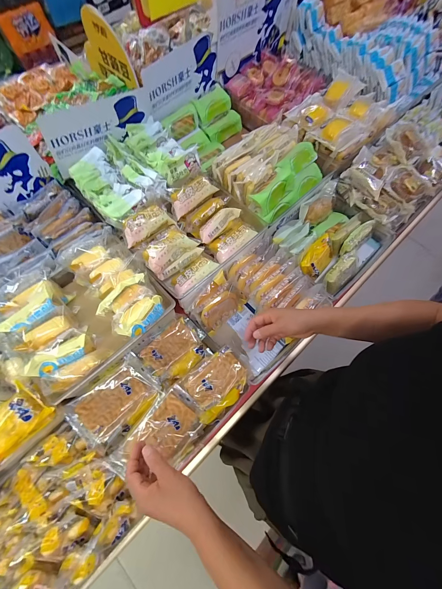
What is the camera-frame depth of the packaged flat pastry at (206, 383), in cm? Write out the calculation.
Opposite edges: (187, 403), (238, 359)
Actual size across the view: about 14.7 cm
Size in pixels = sqrt((238 - 187)^2 + (403 - 359)^2) = 67 px
Focal length: about 250 px
Depth = focal length * actual size / size in pixels = 250 * 14.7 / 67 = 54.9 cm
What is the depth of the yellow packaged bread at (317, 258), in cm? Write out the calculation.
Opposite edges: (330, 234), (300, 269)
Actual size across the view: about 13.4 cm
Size in pixels = sqrt((330 - 300)^2 + (269 - 234)^2) = 46 px
Depth = focal length * actual size / size in pixels = 250 * 13.4 / 46 = 72.8 cm
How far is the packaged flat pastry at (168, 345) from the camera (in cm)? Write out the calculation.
Opposite edges: (151, 372), (196, 332)
Actual size across the view: about 14.4 cm
Size in pixels = sqrt((196 - 151)^2 + (372 - 332)^2) = 60 px
Depth = focal length * actual size / size in pixels = 250 * 14.4 / 60 = 60.0 cm
